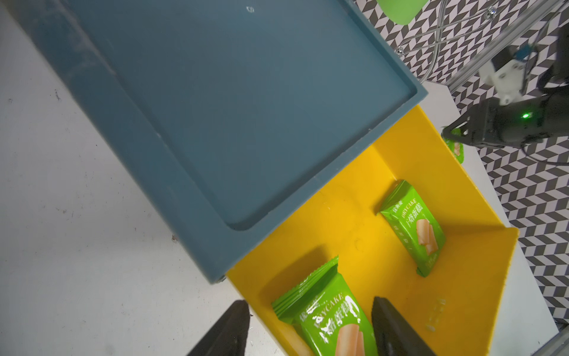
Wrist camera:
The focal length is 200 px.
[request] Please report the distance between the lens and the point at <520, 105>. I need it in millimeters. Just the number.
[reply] 291
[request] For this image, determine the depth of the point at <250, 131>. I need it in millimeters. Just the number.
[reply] 106
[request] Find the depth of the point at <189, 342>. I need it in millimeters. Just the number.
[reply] 228
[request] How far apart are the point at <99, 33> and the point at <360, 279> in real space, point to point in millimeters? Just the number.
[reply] 238
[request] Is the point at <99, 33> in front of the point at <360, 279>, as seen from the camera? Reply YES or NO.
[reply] YES
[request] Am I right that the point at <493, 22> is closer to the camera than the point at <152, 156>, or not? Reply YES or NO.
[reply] NO
